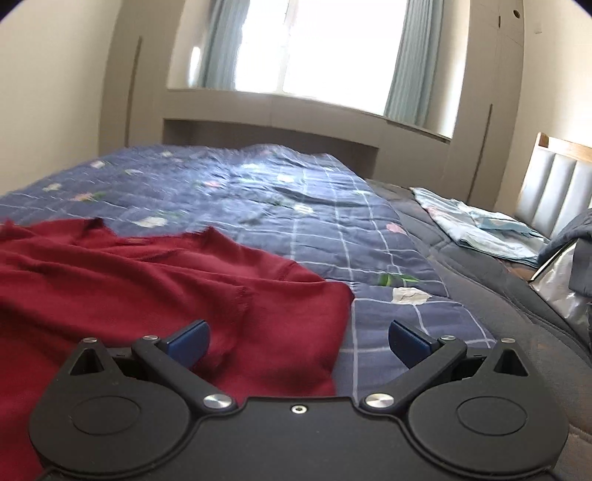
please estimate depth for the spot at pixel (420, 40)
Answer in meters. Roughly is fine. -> It's about 1.55 m away.
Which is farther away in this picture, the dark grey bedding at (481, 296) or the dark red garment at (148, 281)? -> The dark grey bedding, I'd say.
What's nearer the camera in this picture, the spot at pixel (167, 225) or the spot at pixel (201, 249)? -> The spot at pixel (201, 249) sits closer.
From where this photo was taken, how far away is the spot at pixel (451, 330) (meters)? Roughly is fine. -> That's 0.23 m.
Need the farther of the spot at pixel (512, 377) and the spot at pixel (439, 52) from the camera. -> That's the spot at pixel (439, 52).
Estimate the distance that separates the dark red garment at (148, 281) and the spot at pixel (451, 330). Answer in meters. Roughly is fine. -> Best guess: 0.28 m.
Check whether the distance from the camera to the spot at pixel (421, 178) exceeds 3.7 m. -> no
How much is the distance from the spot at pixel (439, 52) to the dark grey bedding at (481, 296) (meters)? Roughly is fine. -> Just about 2.23 m.
